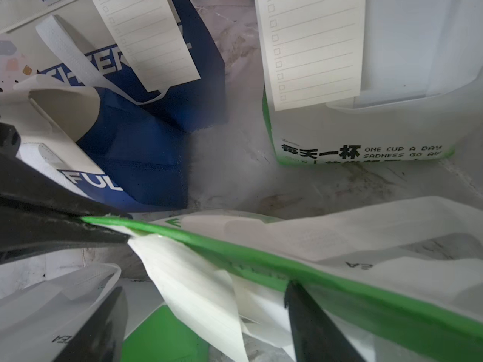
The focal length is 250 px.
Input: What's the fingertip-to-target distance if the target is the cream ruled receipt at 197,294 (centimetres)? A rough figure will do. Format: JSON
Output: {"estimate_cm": 3}
